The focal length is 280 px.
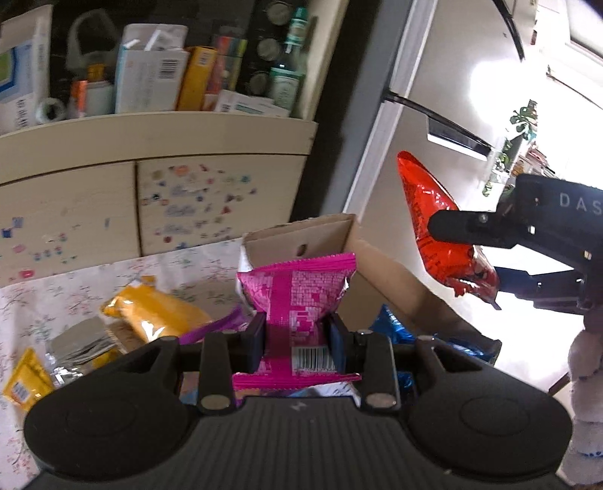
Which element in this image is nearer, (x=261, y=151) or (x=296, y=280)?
(x=296, y=280)

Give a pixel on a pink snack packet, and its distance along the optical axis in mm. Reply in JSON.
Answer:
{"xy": [297, 290], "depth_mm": 127}

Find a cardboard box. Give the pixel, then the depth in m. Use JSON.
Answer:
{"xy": [331, 231], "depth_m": 0.410}

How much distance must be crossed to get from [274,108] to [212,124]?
0.103m

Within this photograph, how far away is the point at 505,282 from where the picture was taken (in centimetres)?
16.4

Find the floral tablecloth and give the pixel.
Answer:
(56, 297)

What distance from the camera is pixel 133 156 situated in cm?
28.5

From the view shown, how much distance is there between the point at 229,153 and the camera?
366 millimetres

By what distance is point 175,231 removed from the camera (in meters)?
0.389

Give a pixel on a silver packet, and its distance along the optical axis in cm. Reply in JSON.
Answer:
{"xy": [80, 341], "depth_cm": 20.8}

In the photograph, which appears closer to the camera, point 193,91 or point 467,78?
point 193,91

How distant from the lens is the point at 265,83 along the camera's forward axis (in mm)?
399

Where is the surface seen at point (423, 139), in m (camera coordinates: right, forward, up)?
(0.217, 0.423, 0.196)

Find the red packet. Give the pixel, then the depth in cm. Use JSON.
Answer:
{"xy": [433, 210], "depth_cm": 15.3}

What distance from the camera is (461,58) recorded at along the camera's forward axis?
34.8cm

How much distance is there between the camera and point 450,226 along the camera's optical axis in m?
0.133

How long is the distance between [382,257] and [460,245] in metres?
0.271

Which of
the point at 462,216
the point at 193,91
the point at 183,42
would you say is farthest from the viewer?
the point at 193,91

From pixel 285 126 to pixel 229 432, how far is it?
0.407 m

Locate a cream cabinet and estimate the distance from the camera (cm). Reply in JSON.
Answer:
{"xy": [158, 151], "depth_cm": 30.2}

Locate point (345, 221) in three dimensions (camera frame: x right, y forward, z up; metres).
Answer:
(0.071, 0.417, 0.048)

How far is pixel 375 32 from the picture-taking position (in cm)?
35.8
